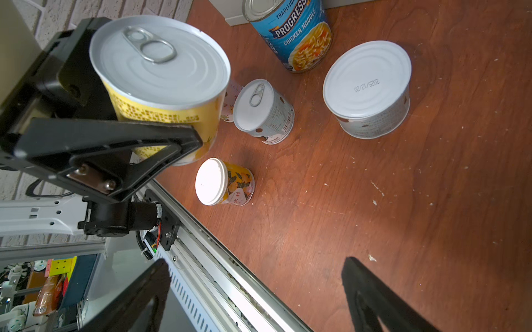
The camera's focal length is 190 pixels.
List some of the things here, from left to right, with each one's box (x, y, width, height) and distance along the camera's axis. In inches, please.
- yellow plastic block: [49, 258, 23, 18], 27.2 in
- orange cup with lid: [195, 158, 60, 48], 10.4 in
- short white can: [233, 79, 61, 66], 10.2 in
- blue soup can: [242, 0, 90, 73], 9.3 in
- short white can: [323, 41, 89, 98], 7.1 in

